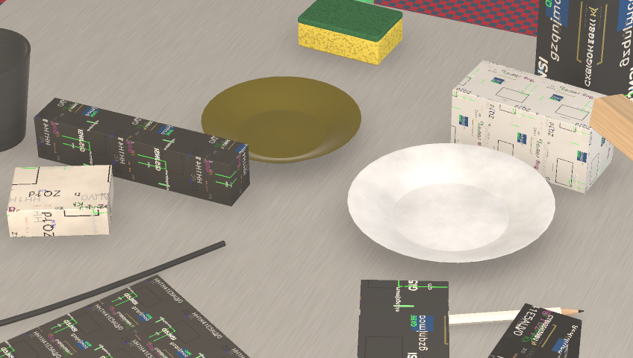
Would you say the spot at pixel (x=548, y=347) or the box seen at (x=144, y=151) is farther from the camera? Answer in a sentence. Of the two, the spot at pixel (x=548, y=347) and the box seen at (x=144, y=151), the farther is the box seen at (x=144, y=151).
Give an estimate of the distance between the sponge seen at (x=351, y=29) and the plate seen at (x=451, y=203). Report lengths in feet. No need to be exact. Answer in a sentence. As the crow flies, the sponge seen at (x=351, y=29) to the plate seen at (x=451, y=203) is 1 foot.
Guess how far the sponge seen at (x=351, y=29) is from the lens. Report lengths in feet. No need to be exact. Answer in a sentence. The sponge seen at (x=351, y=29) has a depth from the camera of 6 feet.
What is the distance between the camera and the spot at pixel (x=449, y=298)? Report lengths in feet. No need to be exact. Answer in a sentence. The z-distance from the camera to the spot at pixel (x=449, y=298) is 5 feet.
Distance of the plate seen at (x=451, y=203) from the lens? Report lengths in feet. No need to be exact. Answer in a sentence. Measured from the camera, the plate seen at (x=451, y=203) is 5 feet away.
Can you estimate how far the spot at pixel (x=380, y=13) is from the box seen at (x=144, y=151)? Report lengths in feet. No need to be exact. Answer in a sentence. Going straight from the box seen at (x=144, y=151) to the spot at pixel (x=380, y=13) covers 1 foot.
